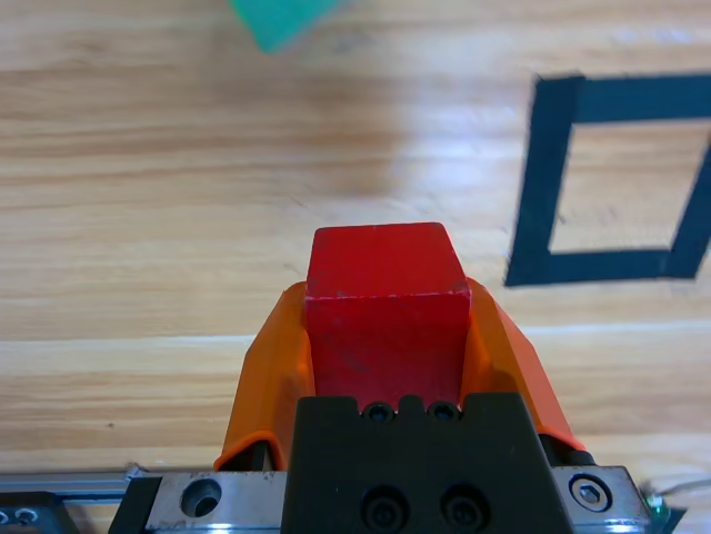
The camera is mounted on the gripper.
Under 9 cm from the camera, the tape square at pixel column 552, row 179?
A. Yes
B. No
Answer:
B
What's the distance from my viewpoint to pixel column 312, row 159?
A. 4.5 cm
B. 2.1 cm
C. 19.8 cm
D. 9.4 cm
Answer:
C
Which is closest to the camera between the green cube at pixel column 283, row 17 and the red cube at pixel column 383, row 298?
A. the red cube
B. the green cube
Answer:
A
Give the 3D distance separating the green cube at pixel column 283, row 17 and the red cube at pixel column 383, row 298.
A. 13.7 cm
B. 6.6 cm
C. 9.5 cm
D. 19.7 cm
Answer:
C
